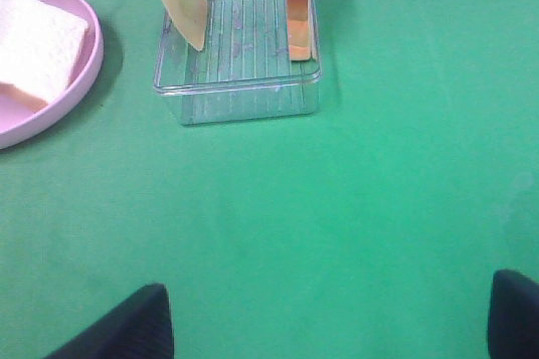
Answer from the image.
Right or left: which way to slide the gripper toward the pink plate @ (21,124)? Left
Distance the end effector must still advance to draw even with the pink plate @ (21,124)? 29.6 centimeters
